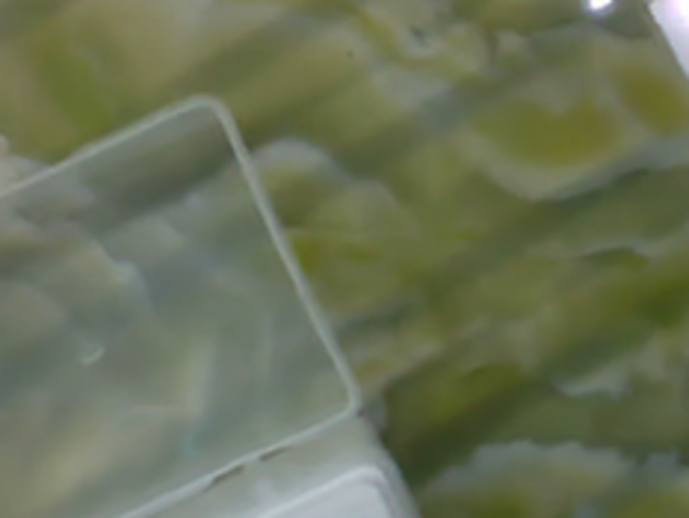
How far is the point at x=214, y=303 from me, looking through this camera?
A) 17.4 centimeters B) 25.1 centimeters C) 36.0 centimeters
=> C)
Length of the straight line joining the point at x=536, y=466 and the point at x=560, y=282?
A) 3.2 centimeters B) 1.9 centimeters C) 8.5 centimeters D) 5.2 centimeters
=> D)
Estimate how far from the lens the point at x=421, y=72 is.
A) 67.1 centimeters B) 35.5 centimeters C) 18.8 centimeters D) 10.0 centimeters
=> B)
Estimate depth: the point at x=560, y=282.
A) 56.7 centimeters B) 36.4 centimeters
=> B)
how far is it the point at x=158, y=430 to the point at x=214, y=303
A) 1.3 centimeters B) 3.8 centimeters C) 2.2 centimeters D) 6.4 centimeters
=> B)
